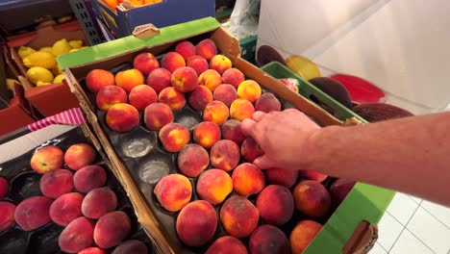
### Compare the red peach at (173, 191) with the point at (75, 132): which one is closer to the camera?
the red peach at (173, 191)

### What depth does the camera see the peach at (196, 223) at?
446 mm

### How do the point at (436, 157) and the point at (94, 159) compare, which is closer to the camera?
the point at (436, 157)

